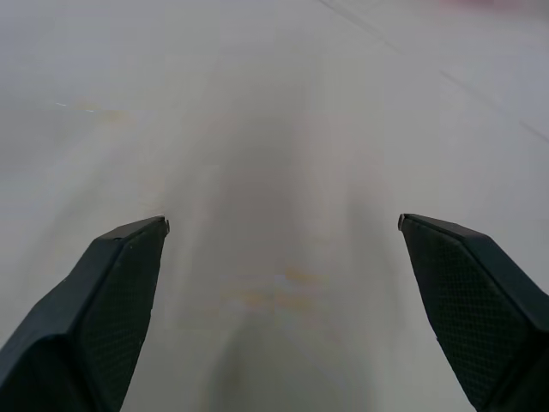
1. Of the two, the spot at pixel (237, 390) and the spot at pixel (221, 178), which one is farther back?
the spot at pixel (221, 178)
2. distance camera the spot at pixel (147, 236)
8.4 cm
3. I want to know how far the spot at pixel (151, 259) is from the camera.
8.6 cm
